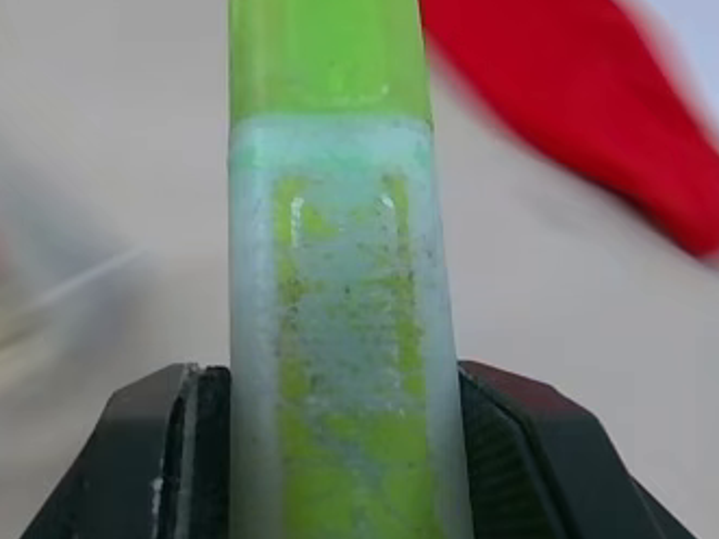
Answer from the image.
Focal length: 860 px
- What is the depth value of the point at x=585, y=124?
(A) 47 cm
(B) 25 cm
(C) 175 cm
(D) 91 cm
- A
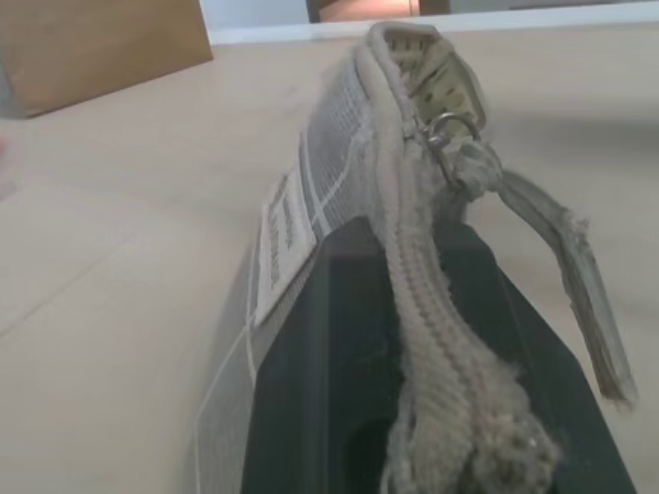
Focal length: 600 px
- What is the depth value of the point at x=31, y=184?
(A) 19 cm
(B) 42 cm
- B
